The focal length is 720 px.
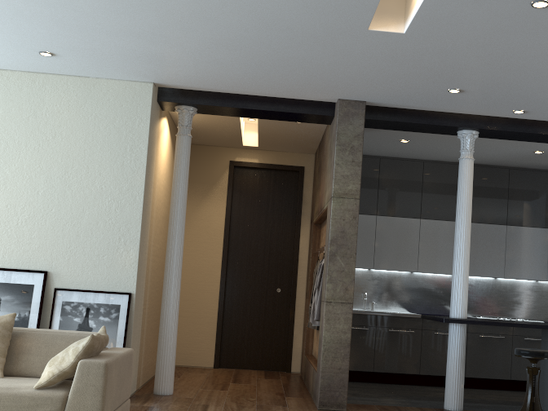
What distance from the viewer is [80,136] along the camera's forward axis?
698 centimetres

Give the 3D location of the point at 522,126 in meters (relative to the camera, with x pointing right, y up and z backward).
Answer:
(2.57, 0.82, -7.39)

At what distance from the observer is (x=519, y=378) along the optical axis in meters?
9.04

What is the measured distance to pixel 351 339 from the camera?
29.7 feet

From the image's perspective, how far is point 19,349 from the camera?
516 centimetres

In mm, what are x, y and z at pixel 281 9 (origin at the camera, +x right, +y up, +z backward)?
(56, 1323, -4967)

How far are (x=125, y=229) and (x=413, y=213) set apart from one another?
4292 mm

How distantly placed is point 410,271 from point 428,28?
504cm

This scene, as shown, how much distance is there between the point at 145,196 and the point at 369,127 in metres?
2.46

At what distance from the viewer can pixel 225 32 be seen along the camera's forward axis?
5.50 m

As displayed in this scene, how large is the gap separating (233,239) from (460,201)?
355cm

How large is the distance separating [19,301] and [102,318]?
2.48ft

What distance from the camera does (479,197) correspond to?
9720 mm

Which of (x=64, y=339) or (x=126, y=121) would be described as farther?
(x=126, y=121)

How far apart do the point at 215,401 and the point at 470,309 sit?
4502 millimetres

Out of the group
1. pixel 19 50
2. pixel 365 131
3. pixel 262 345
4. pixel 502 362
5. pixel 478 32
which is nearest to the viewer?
pixel 478 32

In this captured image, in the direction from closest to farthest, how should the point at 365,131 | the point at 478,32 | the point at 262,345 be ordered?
the point at 478,32 → the point at 365,131 → the point at 262,345

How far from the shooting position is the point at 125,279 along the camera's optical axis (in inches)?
269

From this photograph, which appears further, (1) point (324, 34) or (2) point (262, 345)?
(2) point (262, 345)

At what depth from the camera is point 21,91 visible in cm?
702

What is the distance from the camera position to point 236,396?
727 centimetres

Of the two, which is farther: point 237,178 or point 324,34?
point 237,178

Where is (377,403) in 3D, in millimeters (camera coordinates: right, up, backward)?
(1069, -2053, -7372)
